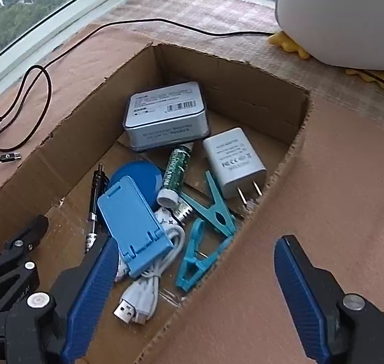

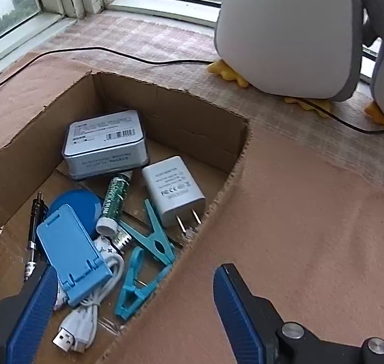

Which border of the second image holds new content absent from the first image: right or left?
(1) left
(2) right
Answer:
(2) right
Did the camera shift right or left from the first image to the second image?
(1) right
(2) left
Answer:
(1) right
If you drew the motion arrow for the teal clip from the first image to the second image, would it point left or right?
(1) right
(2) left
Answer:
(2) left
